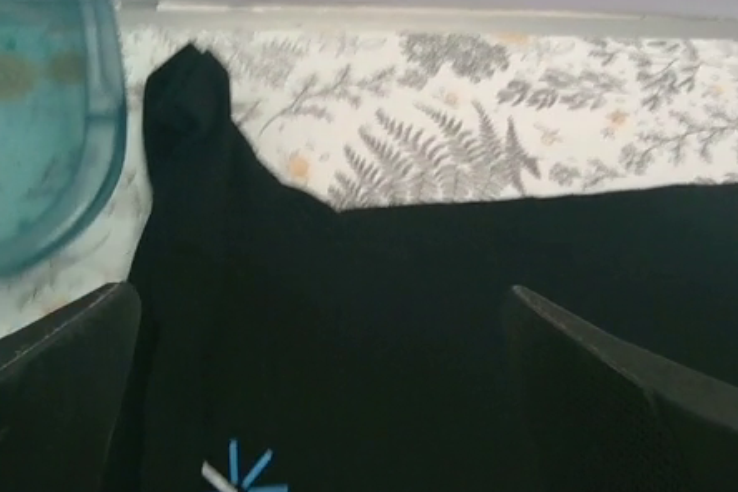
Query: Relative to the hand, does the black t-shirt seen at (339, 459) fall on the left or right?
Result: right
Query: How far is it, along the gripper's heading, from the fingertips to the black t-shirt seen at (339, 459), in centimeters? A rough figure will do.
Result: 4 centimeters
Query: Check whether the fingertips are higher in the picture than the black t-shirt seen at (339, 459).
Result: yes
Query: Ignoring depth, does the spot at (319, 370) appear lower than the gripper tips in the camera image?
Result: yes
